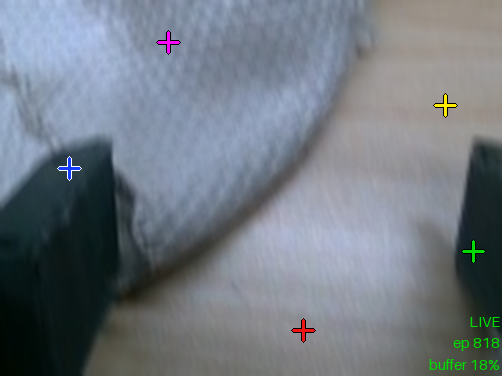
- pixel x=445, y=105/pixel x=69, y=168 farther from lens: pixel x=445, y=105
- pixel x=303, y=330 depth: 103 millimetres
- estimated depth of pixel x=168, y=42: 115 millimetres
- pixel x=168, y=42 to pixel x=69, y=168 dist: 44 millimetres
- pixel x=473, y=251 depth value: 91 millimetres
